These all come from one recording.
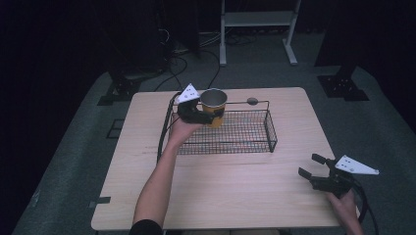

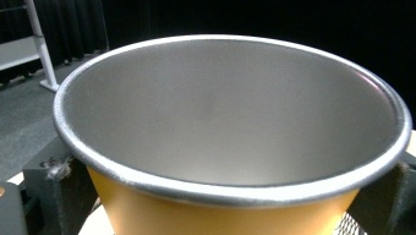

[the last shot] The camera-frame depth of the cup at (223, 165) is 115 millimeters.
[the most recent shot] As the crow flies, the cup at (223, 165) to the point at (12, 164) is 1478 millimeters.
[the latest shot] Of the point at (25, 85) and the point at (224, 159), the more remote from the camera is the point at (25, 85).
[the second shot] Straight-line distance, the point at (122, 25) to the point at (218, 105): 1467 millimeters.
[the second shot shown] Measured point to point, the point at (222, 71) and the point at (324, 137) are 38 millimeters apart.
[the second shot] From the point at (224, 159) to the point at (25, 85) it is 2268 millimeters.
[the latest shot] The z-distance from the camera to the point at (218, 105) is 97 millimeters.
